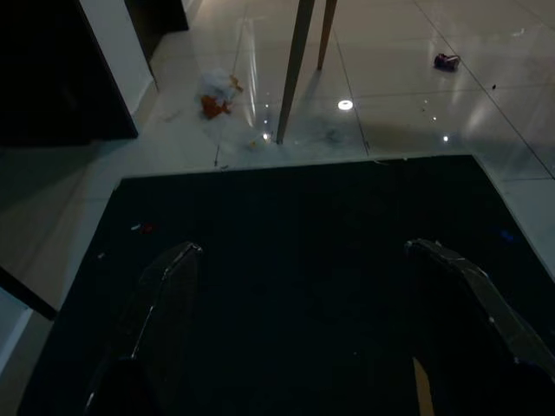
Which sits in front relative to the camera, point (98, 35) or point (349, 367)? Point (349, 367)
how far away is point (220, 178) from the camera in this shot 119.1 centimetres
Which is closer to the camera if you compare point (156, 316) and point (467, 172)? Point (156, 316)
